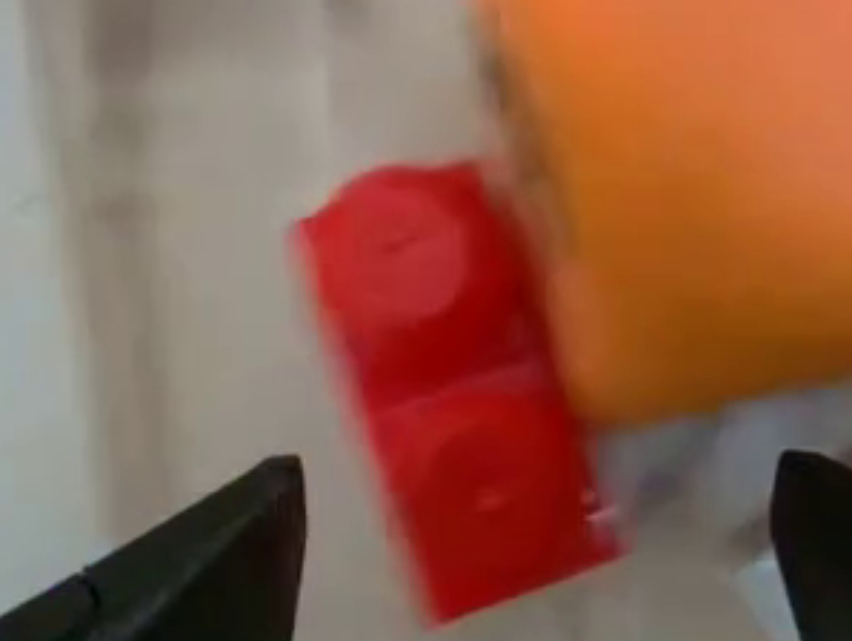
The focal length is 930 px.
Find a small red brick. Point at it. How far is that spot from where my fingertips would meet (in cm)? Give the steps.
Where the fingertips would meet: at (549, 491), depth ≈ 11.0 cm
Small red brick: at (453, 390), depth ≈ 12.1 cm
Forward = object depth - fingertip depth = 12.1 - 11.0 = 1.1 cm
Right of the fingertips ≈ -1.1 cm
Down from the fingertips ≈ -1.1 cm
Distance = √(forward² + right² + down²) = √(1.1² + (-1.1)² + (-1.1)²) = 1.9 cm
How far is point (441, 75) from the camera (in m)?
0.16
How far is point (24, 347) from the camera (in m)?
0.16
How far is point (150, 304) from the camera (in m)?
0.16
